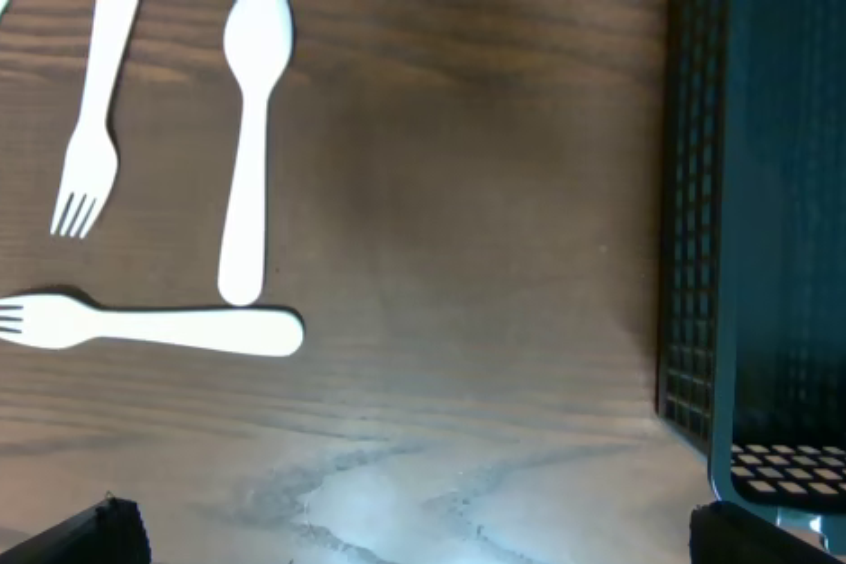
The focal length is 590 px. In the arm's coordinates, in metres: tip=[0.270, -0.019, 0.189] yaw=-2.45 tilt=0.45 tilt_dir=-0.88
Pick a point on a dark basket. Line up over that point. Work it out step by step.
Dark basket: pixel (823, 224)
Spot straight below the gripper: (405, 391)
Gap right in the picture ~ 0.208 m
Gap up in the picture ~ 0.085 m
Picture right, in the arm's axes = (cos(yaw), sin(yaw)) = (cos(-2.45), sin(-2.45)) = (-0.770, -0.638)
Picture up, in the arm's axes = (-sin(yaw), cos(yaw)) = (0.638, -0.770)
Move = gap right * picture right + gap up * picture up = 0.208 * (-0.770, -0.638) + 0.085 * (0.638, -0.770) = (-0.106, -0.198) m
Goal = tip + move = (0.270, -0.019) + (-0.106, -0.198) = (0.164, -0.217) m
Distance to move = sqrt((-0.106)**2 + (-0.198)**2) = 0.225 m
Lined up before moving (within 0.02 m)? 0.225 >= 0.02, so no
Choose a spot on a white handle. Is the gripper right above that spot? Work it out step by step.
White handle: pixel (258, 332)
Spot straight below the gripper: (405, 391)
Gap right in the picture ~ -0.074 m
Gap up in the picture ~ 0.028 m
Picture right, in the arm's axes = (cos(yaw), sin(yaw)) = (cos(-2.45), sin(-2.45)) = (-0.770, -0.638)
Picture up, in the arm's axes = (-sin(yaw), cos(yaw)) = (0.638, -0.770)
Move = gap right * picture right + gap up * picture up = -0.074 * (-0.770, -0.638) + 0.028 * (0.638, -0.770) = (0.075, 0.026) m
Goal = tip + move = (0.270, -0.019) + (0.075, 0.026) = (0.345, 0.007) m
Distance to move = sqrt(0.075**2 + 0.026**2) = 0.079 m
Lined up (within 0.02 m)? 0.079 >= 0.02, so no
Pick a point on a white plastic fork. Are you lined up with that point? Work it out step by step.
White plastic fork: pixel (90, 154)
Spot straight below the gripper: (405, 391)
Gap right in the picture ~ -0.160 m
Gap up in the picture ~ 0.117 m
Picture right, in the arm's axes = (cos(yaw), sin(yaw)) = (cos(-2.45), sin(-2.45)) = (-0.770, -0.638)
Picture up, in the arm's axes = (-sin(yaw), cos(yaw)) = (0.638, -0.770)
Move = gap right * picture right + gap up * picture up = -0.160 * (-0.770, -0.638) + 0.117 * (0.638, -0.770) = (0.198, 0.012) m
Goal = tip + move = (0.270, -0.019) + (0.198, 0.012) = (0.468, -0.007) m
Distance to move = sqrt(0.198**2 + 0.012**2) = 0.198 m
Lined up (within 0.02 m)? 0.198 >= 0.02, so no
